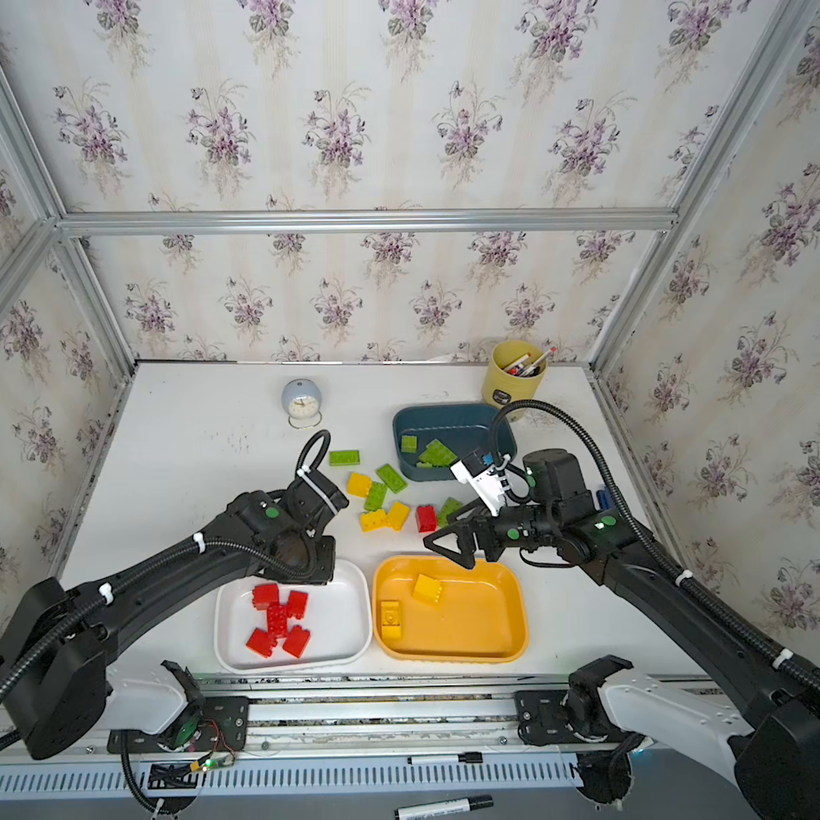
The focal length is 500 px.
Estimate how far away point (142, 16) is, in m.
0.785
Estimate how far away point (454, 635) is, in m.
0.830
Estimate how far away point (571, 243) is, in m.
1.065
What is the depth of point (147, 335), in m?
1.219
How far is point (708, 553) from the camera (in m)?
0.935
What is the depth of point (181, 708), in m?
0.627
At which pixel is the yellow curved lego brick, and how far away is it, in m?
(391, 606), 0.845 m
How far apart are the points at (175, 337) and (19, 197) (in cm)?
42.6
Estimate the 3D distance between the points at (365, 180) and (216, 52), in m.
0.325
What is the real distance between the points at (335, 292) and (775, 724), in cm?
100.6
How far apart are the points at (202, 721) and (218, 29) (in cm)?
107.1
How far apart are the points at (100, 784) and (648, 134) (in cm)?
136.0
